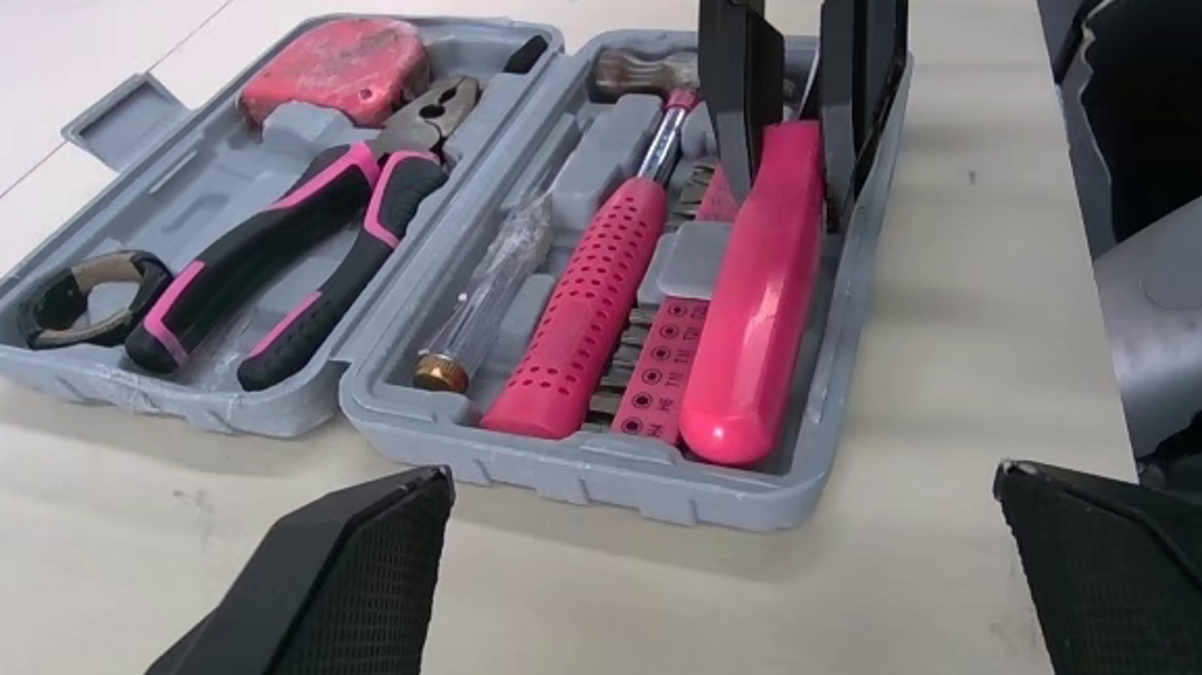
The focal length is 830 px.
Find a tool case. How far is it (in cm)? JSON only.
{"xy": [605, 482], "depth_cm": 17.4}
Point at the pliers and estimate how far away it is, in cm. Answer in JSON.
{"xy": [246, 269], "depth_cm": 23.1}
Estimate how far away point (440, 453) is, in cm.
18.6
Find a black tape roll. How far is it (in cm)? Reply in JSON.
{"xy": [73, 298], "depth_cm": 23.9}
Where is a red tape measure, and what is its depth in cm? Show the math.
Position in the image: (334, 73)
Endpoints: (254, 75), (431, 69)
Span in the image = √((431 - 254)² + (75 - 69)²) = 177 px
Actual span ≈ 6.2 cm
Depth = focal length · actual span / span in the image = 830 · 6.2 / 177 = 29.1 cm
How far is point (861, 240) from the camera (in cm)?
20.5
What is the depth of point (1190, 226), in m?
0.343
